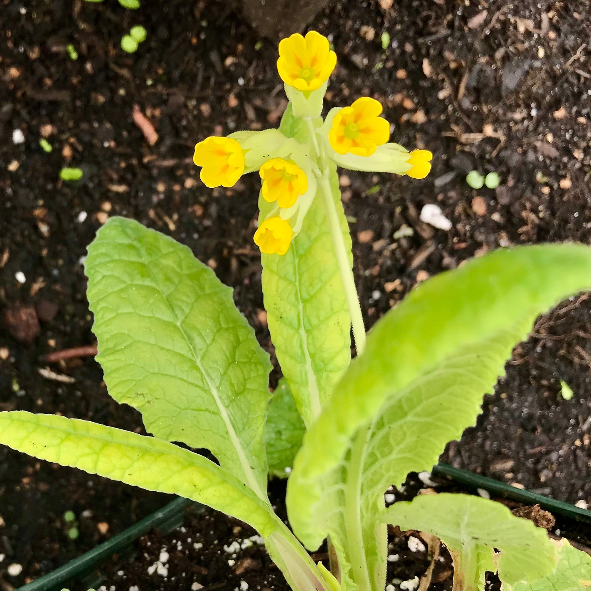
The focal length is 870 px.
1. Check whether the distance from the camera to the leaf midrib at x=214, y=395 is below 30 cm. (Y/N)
Y
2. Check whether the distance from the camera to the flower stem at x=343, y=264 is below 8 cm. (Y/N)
N
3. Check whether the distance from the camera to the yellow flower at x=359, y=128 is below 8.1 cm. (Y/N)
N
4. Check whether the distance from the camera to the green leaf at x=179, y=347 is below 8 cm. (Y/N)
N
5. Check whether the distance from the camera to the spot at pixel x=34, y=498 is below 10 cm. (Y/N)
N
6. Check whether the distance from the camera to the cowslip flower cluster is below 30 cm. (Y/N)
Y
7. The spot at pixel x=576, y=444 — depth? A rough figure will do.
The estimated depth of the spot at pixel x=576, y=444 from the camera is 24 cm.
